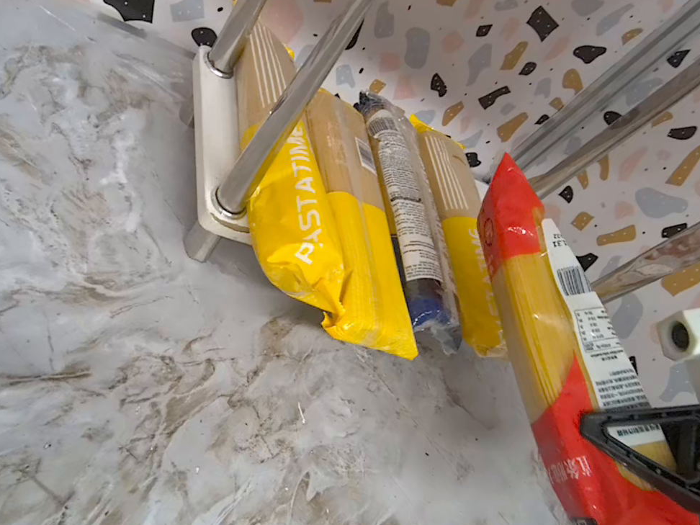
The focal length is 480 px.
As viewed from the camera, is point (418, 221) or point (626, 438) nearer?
point (626, 438)

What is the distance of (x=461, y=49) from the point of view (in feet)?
2.426

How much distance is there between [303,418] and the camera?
0.403 meters

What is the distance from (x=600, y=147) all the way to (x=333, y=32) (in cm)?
49.7

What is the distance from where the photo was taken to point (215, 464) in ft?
1.077

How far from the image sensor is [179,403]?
1.095 feet

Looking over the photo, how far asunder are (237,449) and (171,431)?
2.11 inches

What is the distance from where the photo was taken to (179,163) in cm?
46.3

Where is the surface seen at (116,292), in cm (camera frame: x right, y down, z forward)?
(-18.1, 2.1, 34.7)

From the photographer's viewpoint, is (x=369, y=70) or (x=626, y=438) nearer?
(x=626, y=438)

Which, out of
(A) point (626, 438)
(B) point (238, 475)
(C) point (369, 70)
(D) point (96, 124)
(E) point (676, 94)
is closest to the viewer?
(B) point (238, 475)

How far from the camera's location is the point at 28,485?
0.242m

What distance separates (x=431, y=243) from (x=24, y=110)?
0.371m

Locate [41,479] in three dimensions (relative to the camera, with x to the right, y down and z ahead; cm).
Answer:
(-18.5, 12.1, 24.8)

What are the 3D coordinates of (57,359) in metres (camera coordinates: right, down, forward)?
(-0.197, 0.060, 0.291)

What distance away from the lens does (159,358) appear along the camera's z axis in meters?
0.342

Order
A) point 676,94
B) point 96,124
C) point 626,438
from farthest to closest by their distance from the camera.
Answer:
point 676,94
point 96,124
point 626,438

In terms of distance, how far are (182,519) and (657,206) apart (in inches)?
30.08

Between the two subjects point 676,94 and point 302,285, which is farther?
point 676,94

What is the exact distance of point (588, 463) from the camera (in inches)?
13.58

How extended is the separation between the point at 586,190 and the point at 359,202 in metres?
0.553

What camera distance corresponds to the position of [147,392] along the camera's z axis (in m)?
0.321

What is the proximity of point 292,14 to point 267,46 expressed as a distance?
18.8cm
